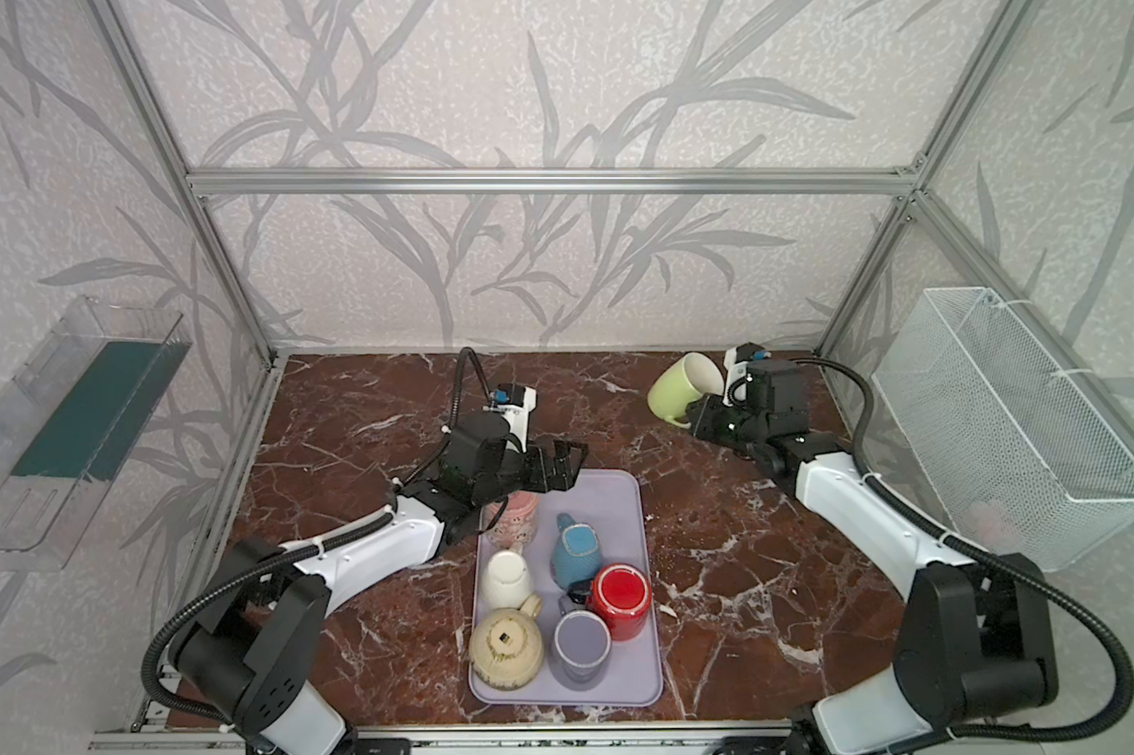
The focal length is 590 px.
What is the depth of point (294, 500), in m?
1.018
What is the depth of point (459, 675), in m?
0.831
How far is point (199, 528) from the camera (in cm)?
103.7
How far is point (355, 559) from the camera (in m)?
0.522
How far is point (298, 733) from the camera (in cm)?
57.4
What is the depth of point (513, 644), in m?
0.770
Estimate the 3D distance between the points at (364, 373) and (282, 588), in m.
0.757
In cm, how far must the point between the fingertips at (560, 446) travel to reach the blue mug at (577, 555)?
15.7
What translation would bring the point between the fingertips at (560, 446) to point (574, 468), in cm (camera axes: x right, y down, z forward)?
1.4, 2.4, -6.8
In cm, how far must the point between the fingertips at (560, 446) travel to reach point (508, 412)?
12.4
